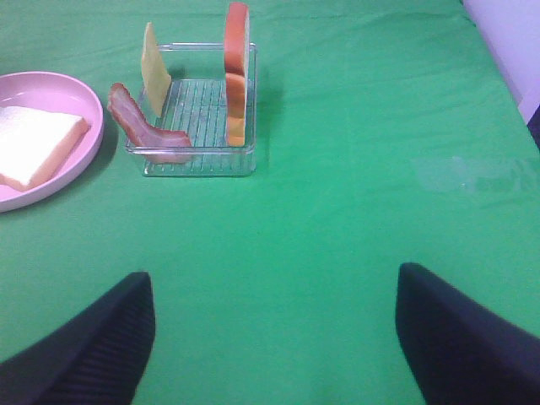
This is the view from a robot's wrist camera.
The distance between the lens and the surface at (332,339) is 13.8 inches.
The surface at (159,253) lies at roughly 15.8 inches from the camera.
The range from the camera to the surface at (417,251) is 15.9 inches.
